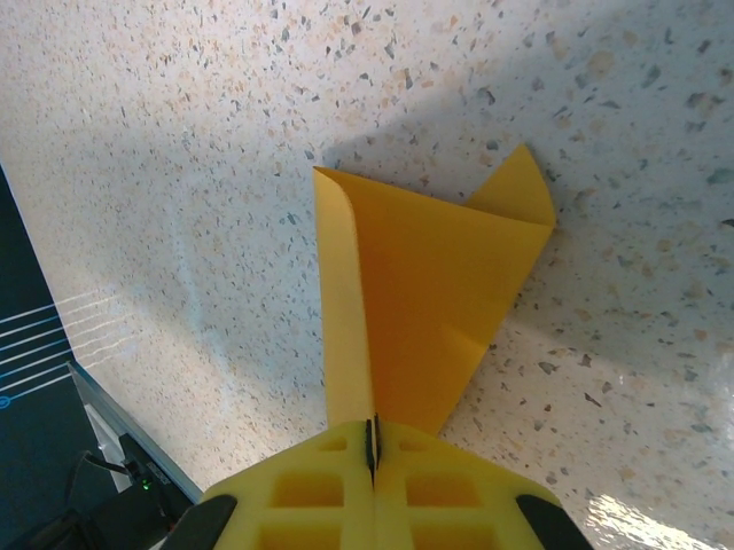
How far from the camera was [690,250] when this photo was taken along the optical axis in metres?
0.081

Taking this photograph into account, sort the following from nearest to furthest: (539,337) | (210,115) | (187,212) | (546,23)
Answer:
(546,23) → (539,337) → (210,115) → (187,212)

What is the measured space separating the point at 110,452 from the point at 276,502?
71.1cm

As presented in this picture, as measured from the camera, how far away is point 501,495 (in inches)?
2.44

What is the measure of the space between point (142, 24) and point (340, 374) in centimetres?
16.6

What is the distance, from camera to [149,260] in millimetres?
275

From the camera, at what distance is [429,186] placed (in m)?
0.116

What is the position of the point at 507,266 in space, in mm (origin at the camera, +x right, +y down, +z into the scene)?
(32, -3, 104)

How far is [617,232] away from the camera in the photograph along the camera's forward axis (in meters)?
0.088

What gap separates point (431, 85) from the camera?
0.106 metres

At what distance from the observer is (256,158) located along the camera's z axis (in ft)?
0.535

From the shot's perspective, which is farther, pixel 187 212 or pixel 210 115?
pixel 187 212

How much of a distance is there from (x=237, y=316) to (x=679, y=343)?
179mm

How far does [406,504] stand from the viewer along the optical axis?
0.061 metres

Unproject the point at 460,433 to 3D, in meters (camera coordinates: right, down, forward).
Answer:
(0.028, 0.048, 0.138)

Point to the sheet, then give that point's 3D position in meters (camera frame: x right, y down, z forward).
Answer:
(436,298), at (0.017, 0.005, 0.115)

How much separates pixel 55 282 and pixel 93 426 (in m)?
0.294

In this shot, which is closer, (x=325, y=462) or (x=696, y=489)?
(x=325, y=462)
